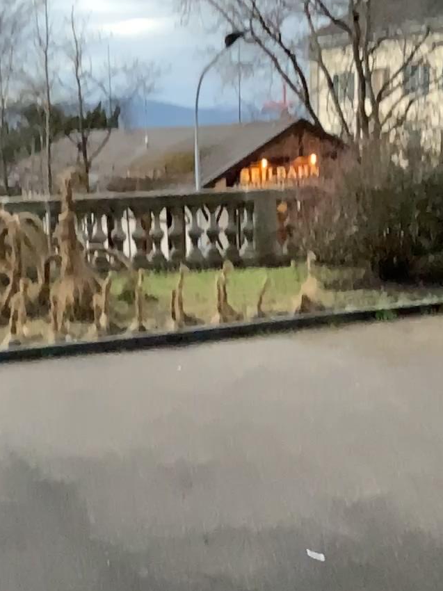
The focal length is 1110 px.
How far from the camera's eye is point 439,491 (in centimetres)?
483

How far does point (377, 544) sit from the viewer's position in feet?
13.7

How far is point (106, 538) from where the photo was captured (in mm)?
4336

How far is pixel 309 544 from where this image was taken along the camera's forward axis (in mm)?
4217
